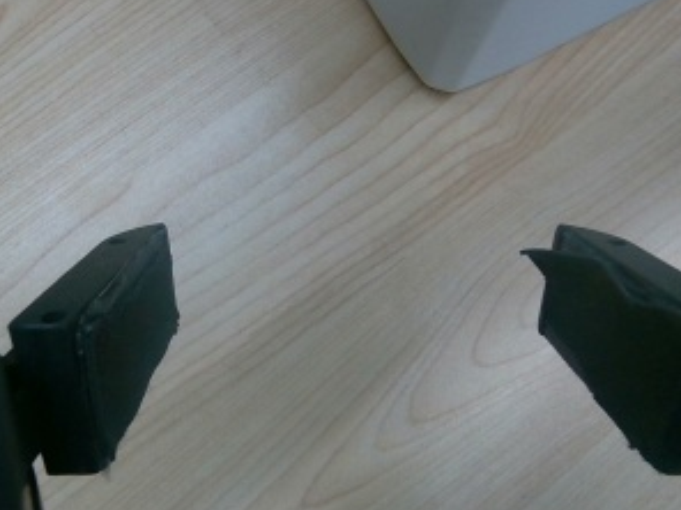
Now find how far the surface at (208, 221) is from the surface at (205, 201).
0.008 metres

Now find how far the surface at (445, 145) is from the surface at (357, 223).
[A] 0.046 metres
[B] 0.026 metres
A

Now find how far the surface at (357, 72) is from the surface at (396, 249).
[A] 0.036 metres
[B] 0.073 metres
B

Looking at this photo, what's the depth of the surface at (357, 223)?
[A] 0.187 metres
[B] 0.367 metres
A

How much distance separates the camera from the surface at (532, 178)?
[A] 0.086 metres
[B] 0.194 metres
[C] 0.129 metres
B

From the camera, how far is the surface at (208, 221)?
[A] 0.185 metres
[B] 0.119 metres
A

